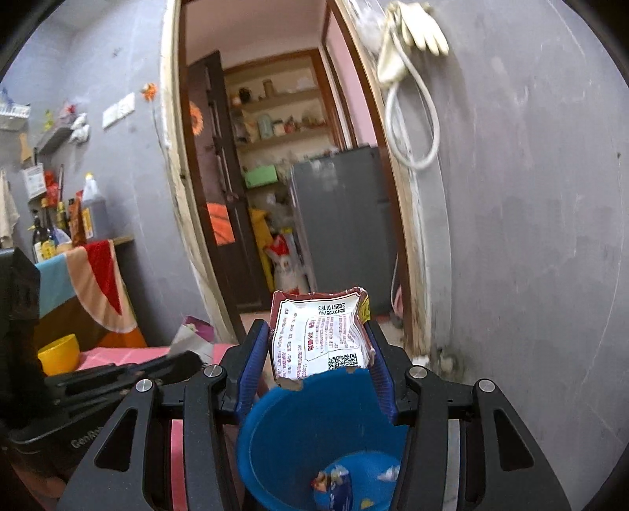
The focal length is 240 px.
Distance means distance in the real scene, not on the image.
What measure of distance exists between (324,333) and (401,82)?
33.09 inches

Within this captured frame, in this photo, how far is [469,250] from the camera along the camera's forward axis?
24.39 inches

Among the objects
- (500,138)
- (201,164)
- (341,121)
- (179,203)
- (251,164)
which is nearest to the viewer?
(500,138)

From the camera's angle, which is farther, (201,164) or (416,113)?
(201,164)

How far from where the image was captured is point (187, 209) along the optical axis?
27.19 inches

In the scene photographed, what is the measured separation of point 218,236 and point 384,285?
1.086m

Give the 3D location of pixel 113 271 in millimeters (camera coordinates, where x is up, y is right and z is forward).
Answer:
(-27, -601, 547)

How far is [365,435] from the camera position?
395 mm

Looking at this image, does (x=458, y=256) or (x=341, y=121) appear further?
(x=341, y=121)

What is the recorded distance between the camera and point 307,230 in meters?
1.082

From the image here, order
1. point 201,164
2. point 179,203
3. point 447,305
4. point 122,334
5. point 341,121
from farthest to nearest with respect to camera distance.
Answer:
point 341,121
point 201,164
point 447,305
point 179,203
point 122,334

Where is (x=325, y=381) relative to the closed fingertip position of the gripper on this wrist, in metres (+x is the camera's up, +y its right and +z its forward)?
(-0.165, 0.022, 0.242)

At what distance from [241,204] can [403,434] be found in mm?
1485

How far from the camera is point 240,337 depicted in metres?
0.877

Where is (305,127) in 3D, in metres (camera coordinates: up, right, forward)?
(1.124, -0.054, 1.800)

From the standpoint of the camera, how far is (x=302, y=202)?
1.051 metres

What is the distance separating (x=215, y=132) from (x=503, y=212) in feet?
5.377

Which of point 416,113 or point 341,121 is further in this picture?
point 341,121

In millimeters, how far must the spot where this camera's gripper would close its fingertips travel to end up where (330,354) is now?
41

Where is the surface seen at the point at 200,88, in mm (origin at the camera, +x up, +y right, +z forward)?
(1252, -803, 1272)

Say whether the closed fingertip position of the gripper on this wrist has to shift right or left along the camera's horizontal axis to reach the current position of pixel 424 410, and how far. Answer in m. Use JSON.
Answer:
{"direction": "right", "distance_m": 0.032}

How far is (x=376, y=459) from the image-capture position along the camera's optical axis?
0.378 m

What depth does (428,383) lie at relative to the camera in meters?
0.067

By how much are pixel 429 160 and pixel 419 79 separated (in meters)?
0.244

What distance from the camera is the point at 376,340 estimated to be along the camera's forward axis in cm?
9.1

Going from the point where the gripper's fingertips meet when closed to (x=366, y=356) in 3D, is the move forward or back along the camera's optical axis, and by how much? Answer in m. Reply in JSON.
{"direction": "back", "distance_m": 0.043}

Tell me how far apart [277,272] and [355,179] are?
892 mm
